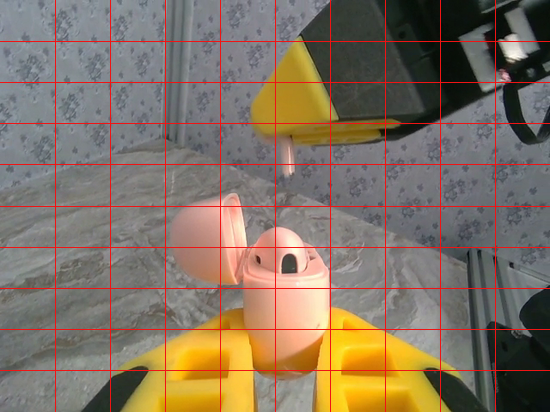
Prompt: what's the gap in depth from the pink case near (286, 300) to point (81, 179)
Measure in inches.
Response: 19.9 inches

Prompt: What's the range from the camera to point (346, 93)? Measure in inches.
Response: 4.3 inches

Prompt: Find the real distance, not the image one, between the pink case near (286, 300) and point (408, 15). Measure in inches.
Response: 3.9 inches

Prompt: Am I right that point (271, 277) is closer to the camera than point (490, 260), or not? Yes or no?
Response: yes

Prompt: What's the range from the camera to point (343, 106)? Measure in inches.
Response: 4.3 inches

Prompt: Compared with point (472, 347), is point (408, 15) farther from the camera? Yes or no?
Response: no

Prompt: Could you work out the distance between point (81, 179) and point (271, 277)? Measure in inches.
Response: 23.8 inches

